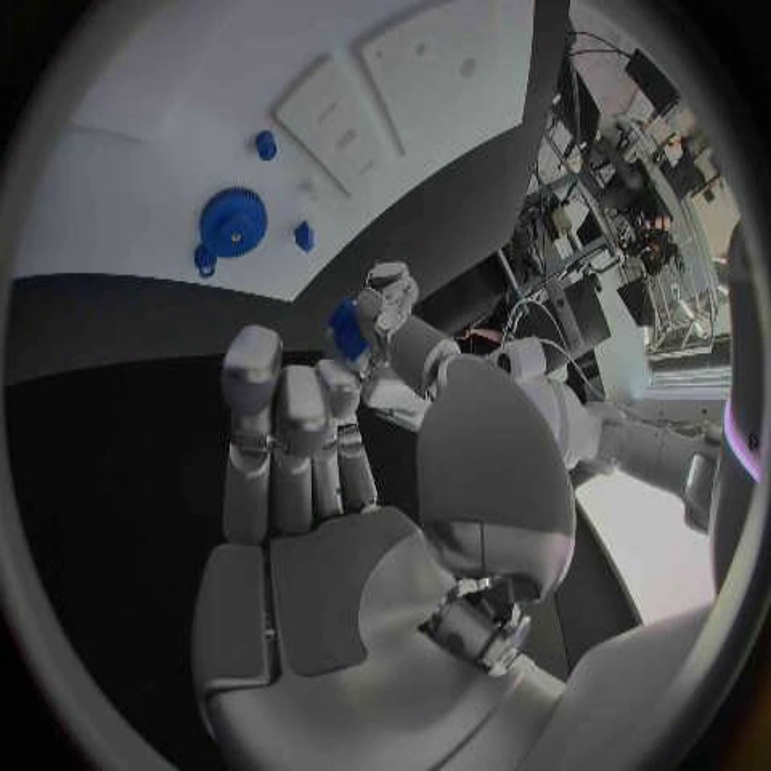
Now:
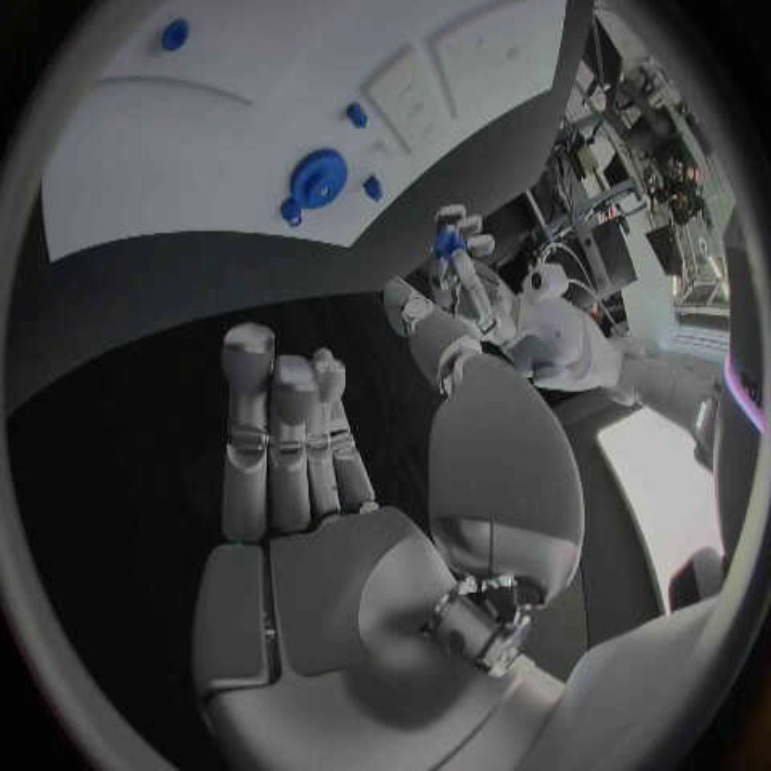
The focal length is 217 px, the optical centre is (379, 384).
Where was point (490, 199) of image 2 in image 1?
[458, 257]
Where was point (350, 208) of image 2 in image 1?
[279, 258]
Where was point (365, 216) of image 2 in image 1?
[303, 267]
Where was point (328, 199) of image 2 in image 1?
[245, 248]
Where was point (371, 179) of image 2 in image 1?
[304, 225]
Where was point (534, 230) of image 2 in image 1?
[507, 292]
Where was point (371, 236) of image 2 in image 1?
[319, 292]
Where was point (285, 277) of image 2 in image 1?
[220, 328]
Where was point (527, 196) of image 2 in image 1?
[499, 257]
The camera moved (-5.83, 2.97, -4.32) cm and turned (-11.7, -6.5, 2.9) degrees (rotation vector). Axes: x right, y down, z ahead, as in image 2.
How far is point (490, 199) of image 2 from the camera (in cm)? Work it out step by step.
Match in image 1: (458, 257)
Lens distortion: too large to triangulate
Depth ~ 45.0 cm
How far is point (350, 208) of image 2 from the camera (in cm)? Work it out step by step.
Match in image 1: (279, 258)
Lens distortion: too large to triangulate
Depth ~ 26.0 cm
